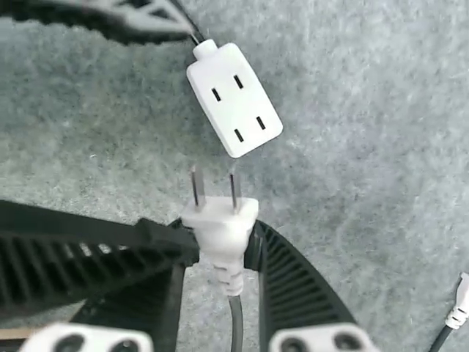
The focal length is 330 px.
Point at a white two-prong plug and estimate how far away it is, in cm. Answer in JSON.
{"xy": [222, 221], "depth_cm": 12.1}
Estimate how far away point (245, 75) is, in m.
0.161
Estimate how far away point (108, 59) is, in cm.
17.3
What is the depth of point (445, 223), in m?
0.218
